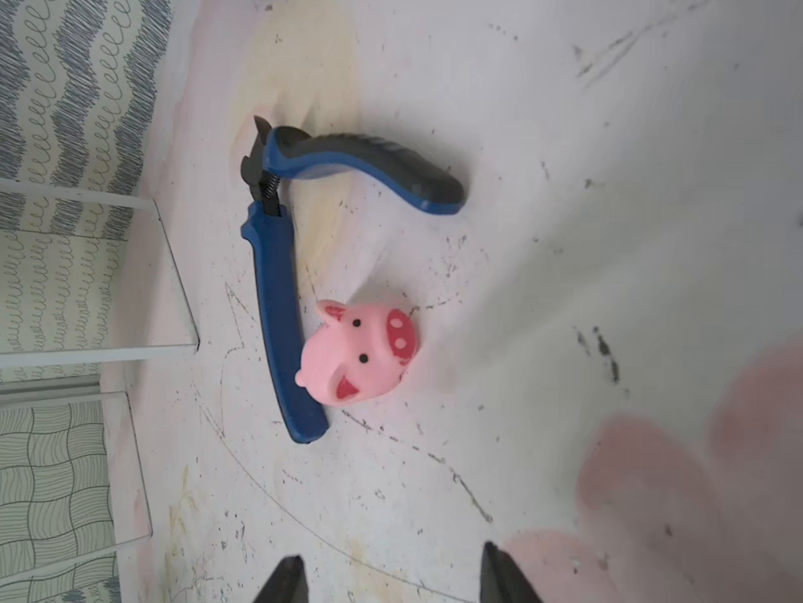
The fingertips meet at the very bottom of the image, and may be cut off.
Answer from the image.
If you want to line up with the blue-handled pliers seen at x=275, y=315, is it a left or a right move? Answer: Left.
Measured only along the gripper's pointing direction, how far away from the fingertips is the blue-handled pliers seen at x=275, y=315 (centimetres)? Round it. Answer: 12 centimetres.
